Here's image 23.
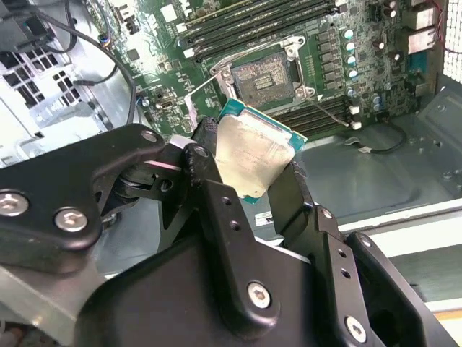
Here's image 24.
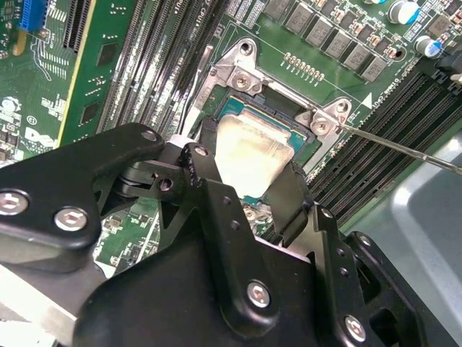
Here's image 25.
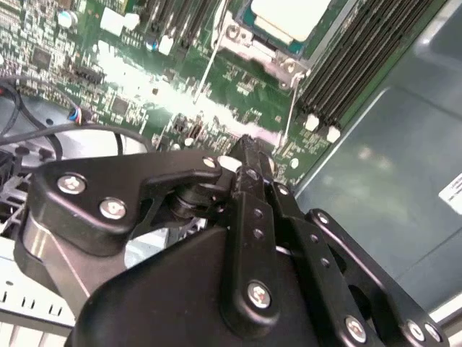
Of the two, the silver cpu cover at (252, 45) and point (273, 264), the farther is the silver cpu cover at (252, 45).
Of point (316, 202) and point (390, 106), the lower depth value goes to point (390, 106).
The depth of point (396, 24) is 7.5 in.
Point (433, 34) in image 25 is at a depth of 7.5 in.
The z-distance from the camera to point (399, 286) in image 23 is 3.6 in.
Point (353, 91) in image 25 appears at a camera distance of 8.3 in.
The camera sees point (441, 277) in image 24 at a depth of 5.1 in.
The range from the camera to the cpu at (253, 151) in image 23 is 5.7 in.
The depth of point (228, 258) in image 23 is 2.6 in.
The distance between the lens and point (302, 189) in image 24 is 5.2 in.
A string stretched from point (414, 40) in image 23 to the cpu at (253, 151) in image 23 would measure 8.8 in.
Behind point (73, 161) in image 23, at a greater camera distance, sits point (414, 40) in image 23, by 7.2 in.
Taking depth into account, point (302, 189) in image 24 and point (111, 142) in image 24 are 3.3 in apart.
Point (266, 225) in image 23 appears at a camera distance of 10.8 in.
